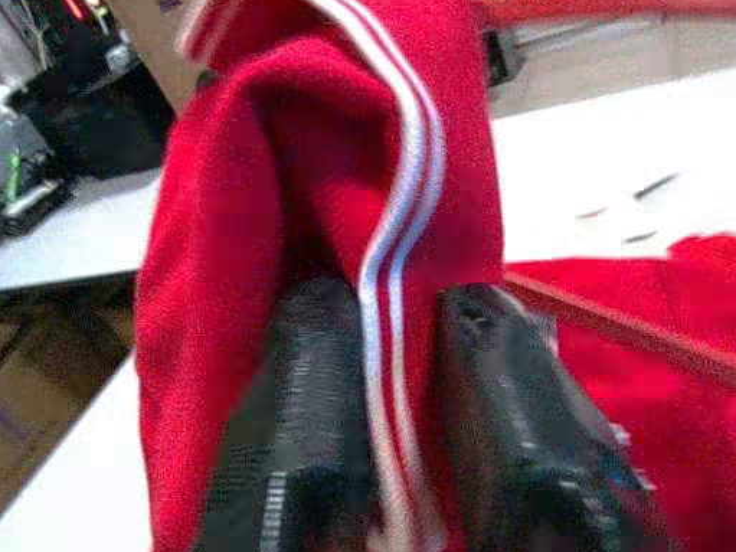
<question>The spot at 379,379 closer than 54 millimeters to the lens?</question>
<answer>No.</answer>
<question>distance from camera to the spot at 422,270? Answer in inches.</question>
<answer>I'd estimate 3.2 inches.</answer>
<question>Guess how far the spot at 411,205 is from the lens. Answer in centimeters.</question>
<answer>The spot at 411,205 sits about 7.8 centimeters away.</answer>
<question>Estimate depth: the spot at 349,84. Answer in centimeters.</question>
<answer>Roughly 7.8 centimeters.</answer>
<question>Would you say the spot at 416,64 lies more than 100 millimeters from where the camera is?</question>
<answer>No.</answer>
